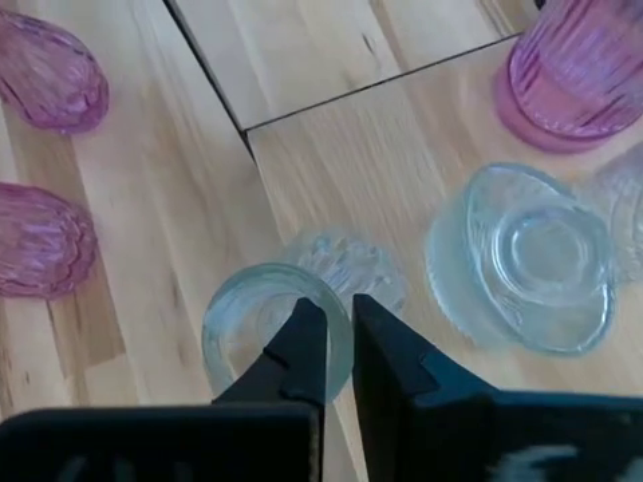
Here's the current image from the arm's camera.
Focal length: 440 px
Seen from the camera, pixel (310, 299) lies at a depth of 0.110 m.
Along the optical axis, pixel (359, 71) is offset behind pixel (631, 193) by 0.121 m.
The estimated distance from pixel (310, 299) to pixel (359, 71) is 0.215 m.
